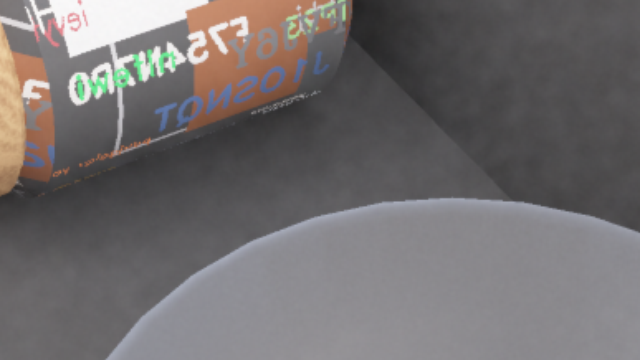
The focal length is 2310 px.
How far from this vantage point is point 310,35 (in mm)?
586

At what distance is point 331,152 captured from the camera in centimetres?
62.2

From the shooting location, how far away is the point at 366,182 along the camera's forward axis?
0.61 meters

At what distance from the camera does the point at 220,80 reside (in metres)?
0.58

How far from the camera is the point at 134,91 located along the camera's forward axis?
562mm

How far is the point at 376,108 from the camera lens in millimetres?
637

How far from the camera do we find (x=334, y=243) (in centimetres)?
46.5

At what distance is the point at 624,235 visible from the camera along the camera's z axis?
0.47 metres

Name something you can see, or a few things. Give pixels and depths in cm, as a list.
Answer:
- jar (95,2): 55.1 cm
